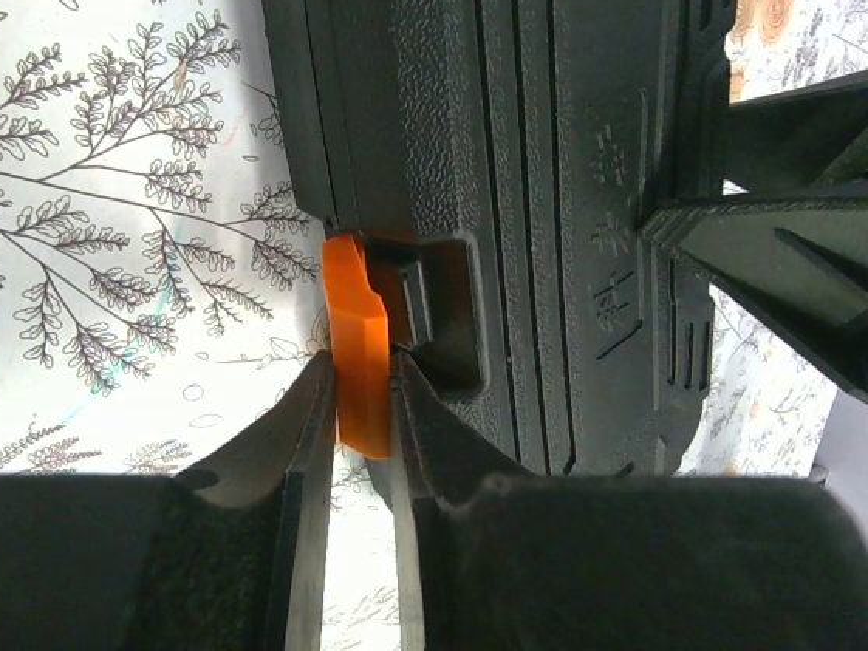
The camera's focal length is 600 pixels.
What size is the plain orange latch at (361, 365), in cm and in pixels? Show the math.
Actual size ≈ 5.3 cm
Endpoints: (349, 236), (371, 456)
Size in the image = √((371 − 349)² + (456 − 236)²) = 221 px
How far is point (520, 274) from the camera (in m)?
0.16
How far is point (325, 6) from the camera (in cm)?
13.0
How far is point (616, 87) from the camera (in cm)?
16.0
